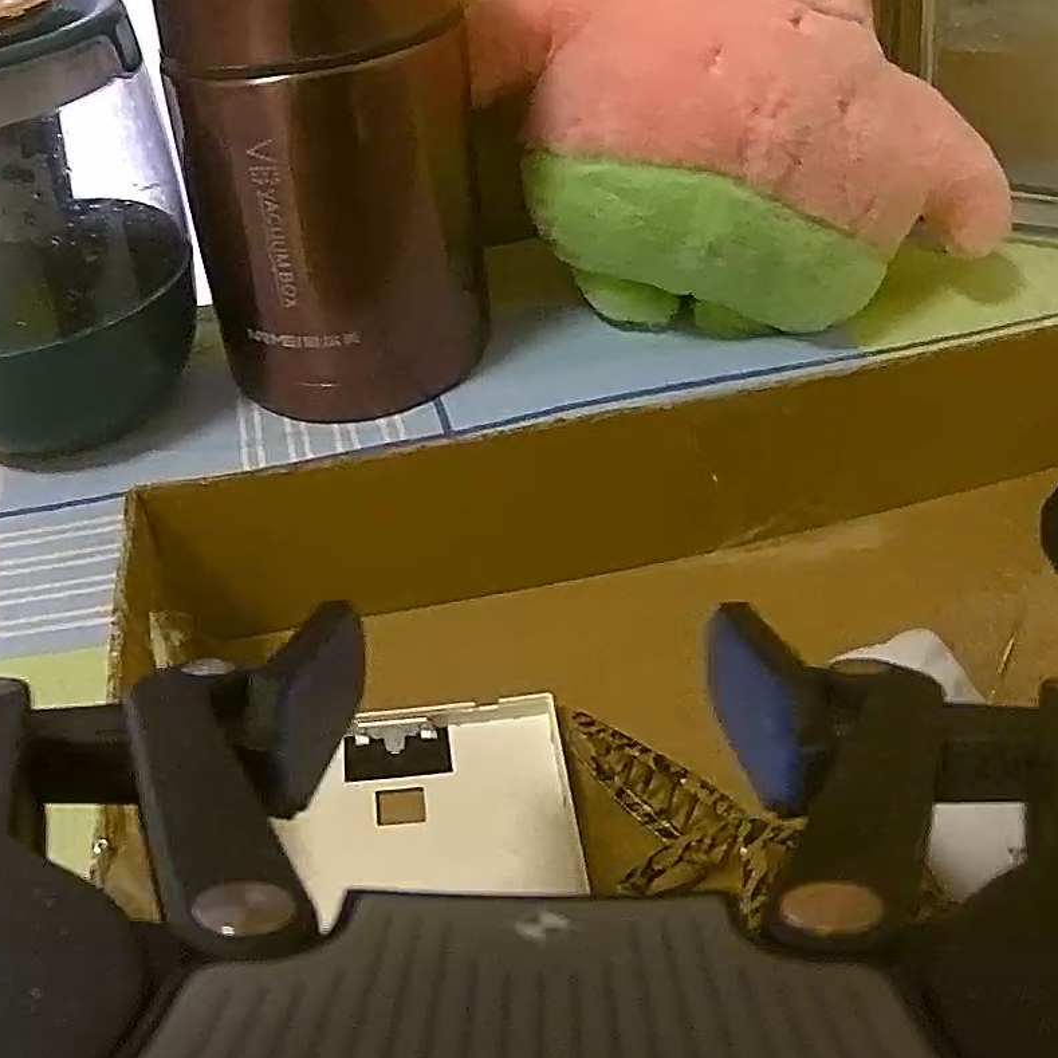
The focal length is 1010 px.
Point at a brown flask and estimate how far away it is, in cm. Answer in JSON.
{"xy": [310, 7], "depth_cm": 30.1}
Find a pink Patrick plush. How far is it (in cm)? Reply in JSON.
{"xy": [727, 146], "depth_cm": 34.2}
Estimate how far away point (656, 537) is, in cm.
29.8
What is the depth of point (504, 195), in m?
0.428
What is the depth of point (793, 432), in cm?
29.0
